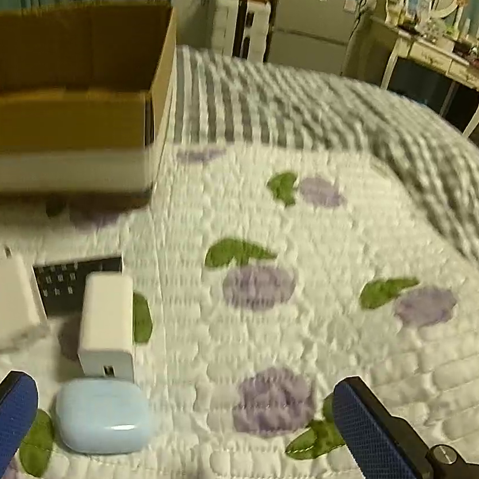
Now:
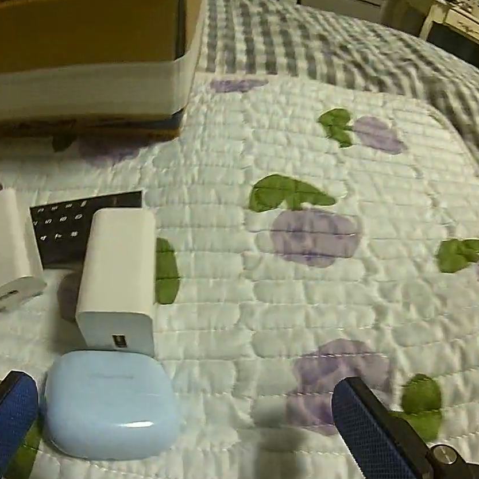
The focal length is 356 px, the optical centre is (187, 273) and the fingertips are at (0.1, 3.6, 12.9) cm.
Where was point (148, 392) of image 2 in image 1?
[132, 407]
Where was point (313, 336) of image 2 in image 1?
[253, 365]
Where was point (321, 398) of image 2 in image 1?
[259, 410]
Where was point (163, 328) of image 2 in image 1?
[140, 361]
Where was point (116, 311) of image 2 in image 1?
[106, 348]
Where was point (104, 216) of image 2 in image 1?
[94, 278]
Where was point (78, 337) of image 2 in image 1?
[78, 369]
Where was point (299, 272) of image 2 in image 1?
[244, 316]
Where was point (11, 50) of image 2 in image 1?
[14, 137]
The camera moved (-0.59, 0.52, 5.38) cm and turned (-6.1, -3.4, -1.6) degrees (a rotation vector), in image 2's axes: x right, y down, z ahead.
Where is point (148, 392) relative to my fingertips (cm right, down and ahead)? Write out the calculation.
Match in image 1: (132, 407)
Lens distortion: too large to triangulate
Depth by eye: about 12.1 cm
Right of the camera: about -1.4 cm
Down from the camera: about 4.2 cm
Offset = (right, down, depth) - fingertips = (-1.4, 4.2, 12.1) - (0.1, 3.6, 12.9) = (-1.5, 0.6, -0.8) cm
Between the fingers? yes
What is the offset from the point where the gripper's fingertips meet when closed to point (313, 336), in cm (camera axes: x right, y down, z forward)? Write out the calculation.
Match in image 1: (253, 365)
Lens distortion: too large to triangulate
Depth by eye: about 14.5 cm
Right of the camera: about 5.5 cm
Down from the camera: about 2.7 cm
Offset = (right, down, depth) - fingertips = (5.5, 2.7, 14.5) - (0.1, 3.6, 12.9) = (5.4, -0.9, 1.6) cm
Between the fingers? no
